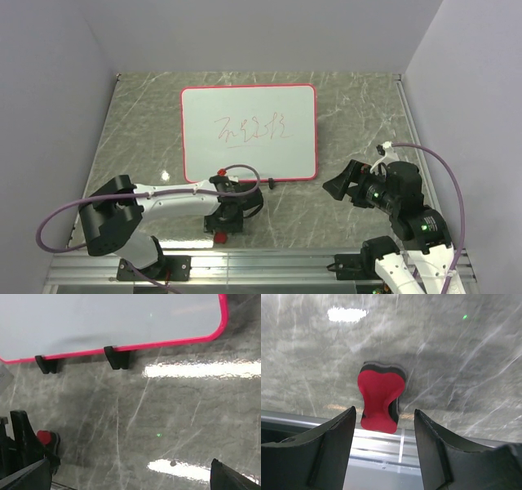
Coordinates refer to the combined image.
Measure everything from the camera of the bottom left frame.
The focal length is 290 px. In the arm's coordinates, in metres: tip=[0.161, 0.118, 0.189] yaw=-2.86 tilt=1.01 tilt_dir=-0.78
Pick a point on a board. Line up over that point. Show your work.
Board: pixel (111, 304)
Going straight down, the gripper lands at: (246, 443)
Offset right in the picture ≈ -0.129 m
Offset up in the picture ≈ 0.151 m
Picture right, in the arm's axes = (cos(yaw), sin(yaw)) = (cos(-2.86), sin(-2.86)) = (-0.961, -0.278)
Picture up, in the arm's axes = (-sin(yaw), cos(yaw)) = (0.278, -0.961)
Move = offset right · picture right + offset up · picture up = -0.129 · (-0.961, -0.278) + 0.151 · (0.278, -0.961) = (0.166, -0.109) m
New position = tip + move = (0.161, 0.118) + (0.166, -0.109) = (0.327, 0.009) m
Length of the move = √(0.166² + (-0.109)²) = 0.199 m
Lined up already (within 0.02 m)? 0.199 ≥ 0.02, so no
